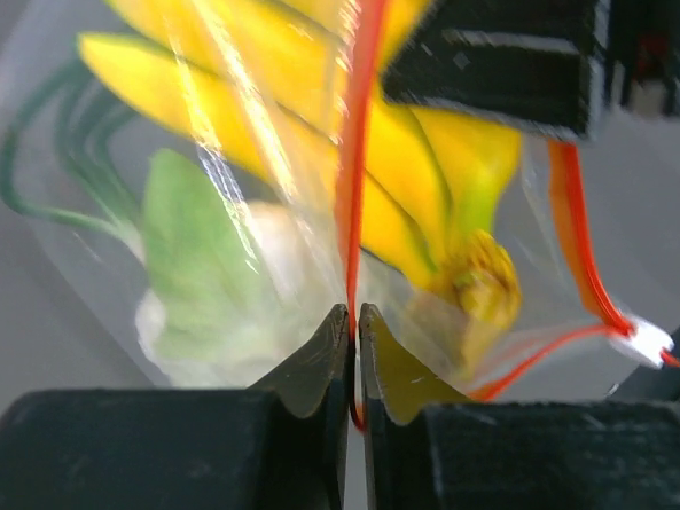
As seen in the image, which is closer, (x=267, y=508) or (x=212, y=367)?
(x=267, y=508)

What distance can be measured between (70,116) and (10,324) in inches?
5.91

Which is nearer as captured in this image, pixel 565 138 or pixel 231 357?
pixel 565 138

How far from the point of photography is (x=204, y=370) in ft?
0.868

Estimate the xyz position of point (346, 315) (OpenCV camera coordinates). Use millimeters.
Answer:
(2, 19, 137)

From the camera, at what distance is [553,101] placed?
0.392 ft

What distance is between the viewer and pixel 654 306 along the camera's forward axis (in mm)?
316

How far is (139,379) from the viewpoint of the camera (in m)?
0.273

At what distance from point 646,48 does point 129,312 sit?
28.9 centimetres

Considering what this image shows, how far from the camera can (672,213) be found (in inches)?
13.58

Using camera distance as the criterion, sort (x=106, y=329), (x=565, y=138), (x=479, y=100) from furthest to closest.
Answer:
(x=106, y=329)
(x=479, y=100)
(x=565, y=138)

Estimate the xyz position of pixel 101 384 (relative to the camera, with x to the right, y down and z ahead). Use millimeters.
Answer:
(-143, 78, 271)

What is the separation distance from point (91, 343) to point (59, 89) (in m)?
0.189

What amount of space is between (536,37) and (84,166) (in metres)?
0.303

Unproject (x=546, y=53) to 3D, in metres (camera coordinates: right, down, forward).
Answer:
(0.054, -0.053, 0.115)

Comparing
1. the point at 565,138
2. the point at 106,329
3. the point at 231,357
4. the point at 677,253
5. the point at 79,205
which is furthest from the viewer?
the point at 677,253

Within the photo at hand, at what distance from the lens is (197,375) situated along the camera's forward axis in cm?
26.7

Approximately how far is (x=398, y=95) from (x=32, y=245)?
0.267m

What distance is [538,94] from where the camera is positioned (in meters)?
0.123

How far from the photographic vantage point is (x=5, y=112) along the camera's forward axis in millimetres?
324

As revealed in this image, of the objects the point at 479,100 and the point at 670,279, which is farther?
the point at 670,279

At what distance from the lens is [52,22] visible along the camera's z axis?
34.9cm

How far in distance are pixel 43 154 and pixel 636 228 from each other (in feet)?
1.448
